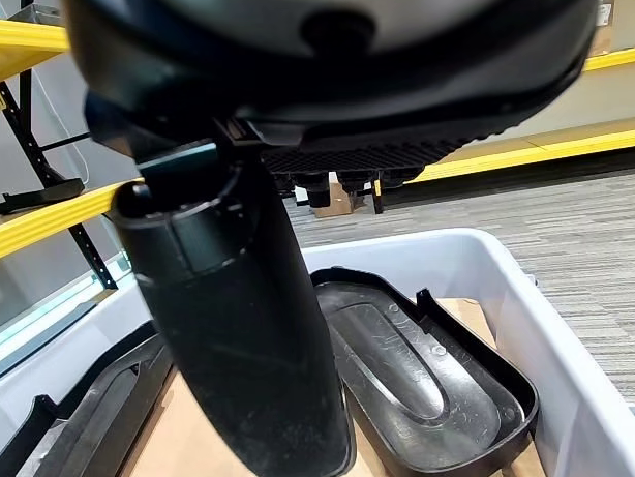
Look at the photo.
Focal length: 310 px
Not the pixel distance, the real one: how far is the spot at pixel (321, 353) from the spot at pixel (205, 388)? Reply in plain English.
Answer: Straight-line distance, the spot at pixel (321, 353) to the spot at pixel (205, 388): 29 millimeters.
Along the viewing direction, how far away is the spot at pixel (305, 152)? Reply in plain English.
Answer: The spot at pixel (305, 152) appears at a camera distance of 70 millimeters.
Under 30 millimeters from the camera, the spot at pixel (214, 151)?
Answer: No
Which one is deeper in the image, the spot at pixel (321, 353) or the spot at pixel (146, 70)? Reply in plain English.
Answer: Between the spot at pixel (146, 70) and the spot at pixel (321, 353), the greater distance from the camera belongs to the spot at pixel (321, 353).
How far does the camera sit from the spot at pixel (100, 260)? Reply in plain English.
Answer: Measured from the camera, the spot at pixel (100, 260) is 1160 millimeters away.
